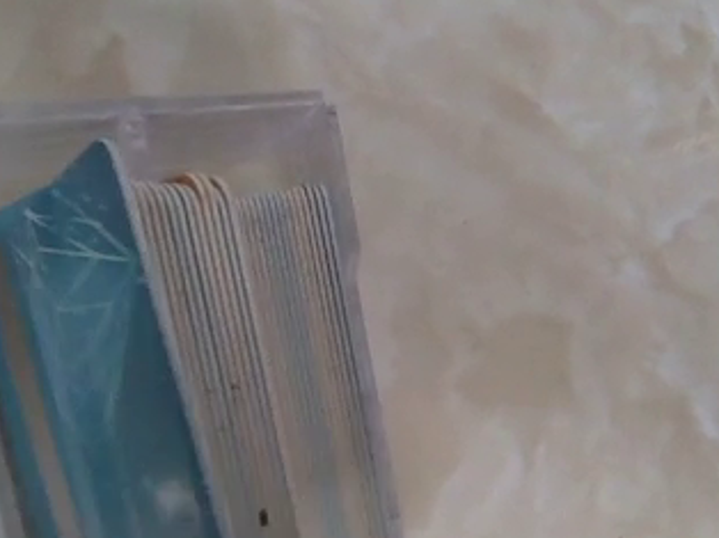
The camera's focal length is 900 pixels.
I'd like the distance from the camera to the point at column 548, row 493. It's roughly 21.5 centimeters from the lens.
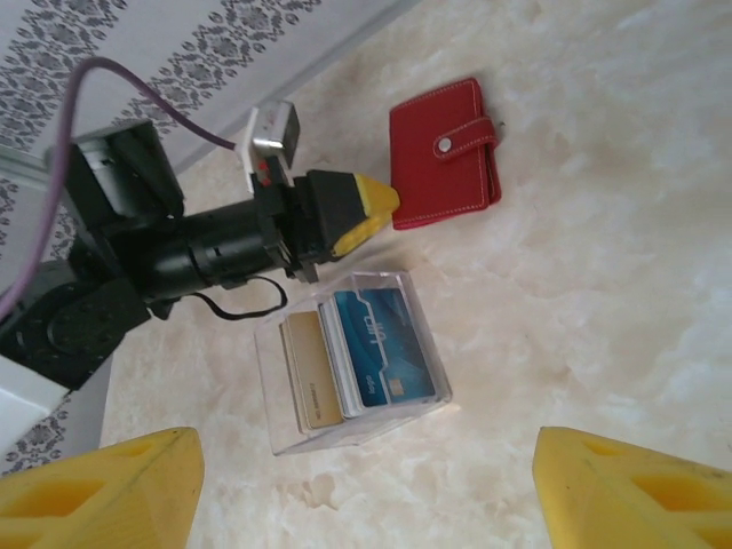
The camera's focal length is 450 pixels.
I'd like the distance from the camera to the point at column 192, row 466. It's roughly 8.9 centimeters from the lens.
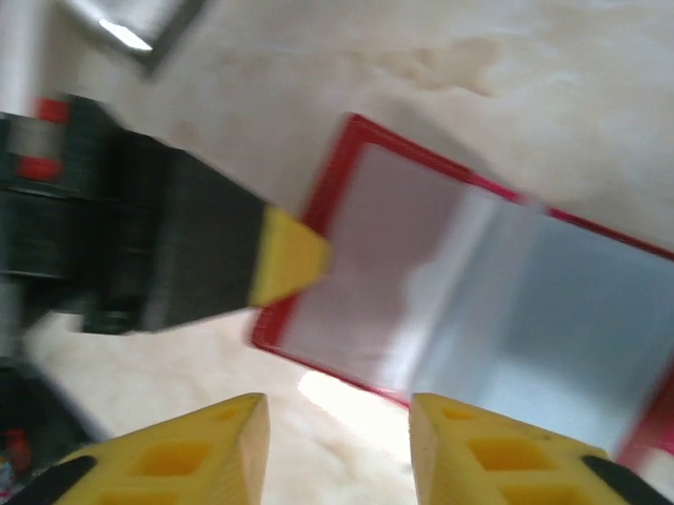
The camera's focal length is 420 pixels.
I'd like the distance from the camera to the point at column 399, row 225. It's roughly 19.2 centimeters from the lens.
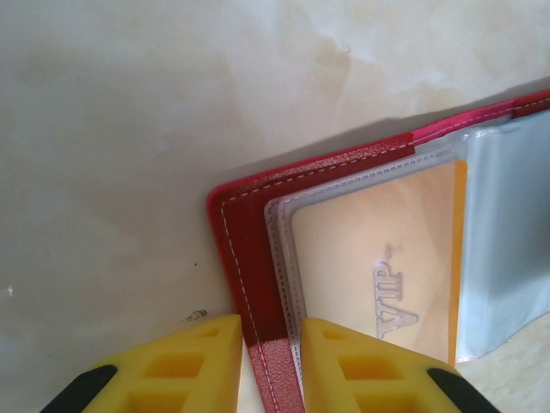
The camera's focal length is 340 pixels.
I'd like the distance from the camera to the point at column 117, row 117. It's roughly 6.8 centimeters from the lens.
